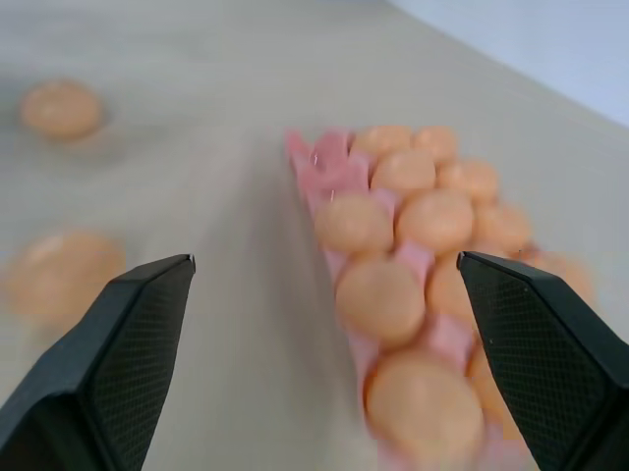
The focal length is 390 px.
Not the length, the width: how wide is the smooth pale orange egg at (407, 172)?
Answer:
approximately 4.0 centimeters
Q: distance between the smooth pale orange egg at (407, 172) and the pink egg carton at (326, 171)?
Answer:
approximately 5.4 centimeters
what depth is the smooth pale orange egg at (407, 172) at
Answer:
approximately 24.9 centimeters
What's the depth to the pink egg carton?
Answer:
approximately 26.6 centimeters
